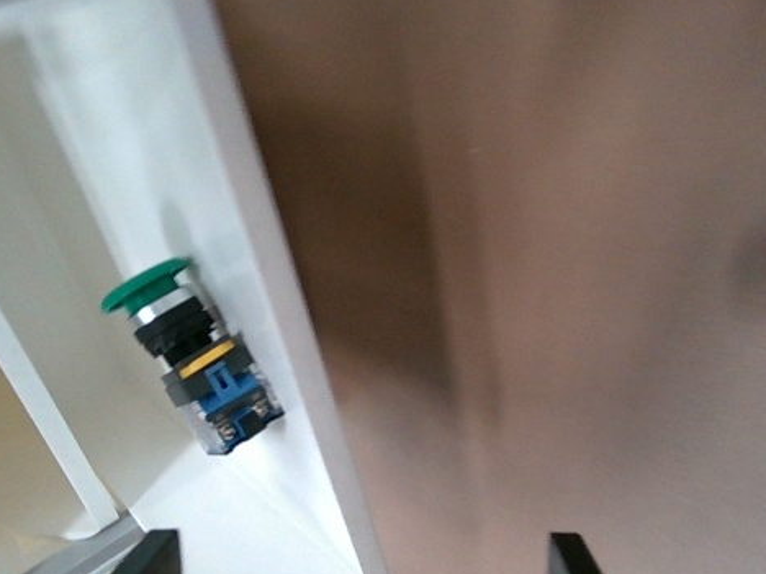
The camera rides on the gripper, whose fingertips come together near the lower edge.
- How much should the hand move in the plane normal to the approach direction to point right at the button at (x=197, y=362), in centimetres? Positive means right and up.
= (-7.4, 4.1)
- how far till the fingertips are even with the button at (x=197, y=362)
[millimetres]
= 96
